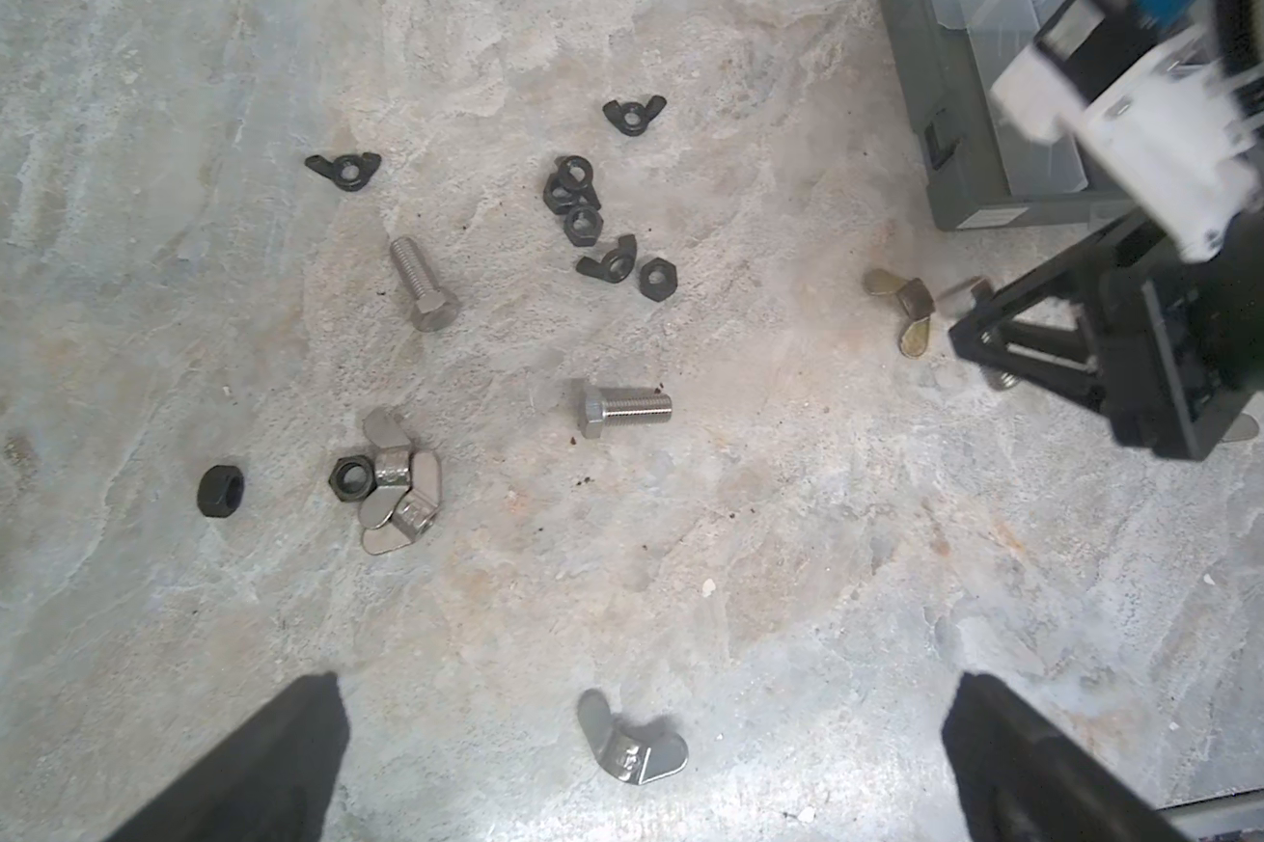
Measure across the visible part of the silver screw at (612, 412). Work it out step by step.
True span ~ 5.0 cm
Opposite edges: (580, 409), (669, 419)
Span in pixels = sqrt((669 - 580)**2 + (419 - 409)**2) = 90 px
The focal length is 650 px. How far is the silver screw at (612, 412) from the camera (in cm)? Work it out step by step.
Depth = focal length * true span / span in pixels = 650 * 5.0 / 90 = 36.1 cm
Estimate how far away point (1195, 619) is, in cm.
37.4
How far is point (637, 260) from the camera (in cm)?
38.0
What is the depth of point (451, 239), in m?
0.368
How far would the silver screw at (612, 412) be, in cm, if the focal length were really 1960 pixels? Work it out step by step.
Depth = focal length * true span / span in pixels = 1960 * 5.0 / 90 = 108.9 cm
